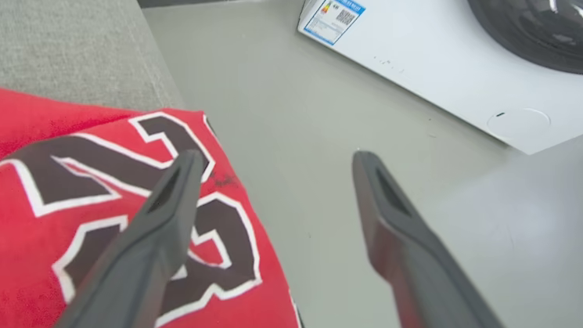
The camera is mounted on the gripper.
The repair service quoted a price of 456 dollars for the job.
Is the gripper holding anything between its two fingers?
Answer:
No, the gripper's fingers are open with nothing held between them.
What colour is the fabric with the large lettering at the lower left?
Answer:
The fabric is mainly red.
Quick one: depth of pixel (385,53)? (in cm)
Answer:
69 centimetres.
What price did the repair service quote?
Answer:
456 dollars
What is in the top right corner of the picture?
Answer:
A white washing machine
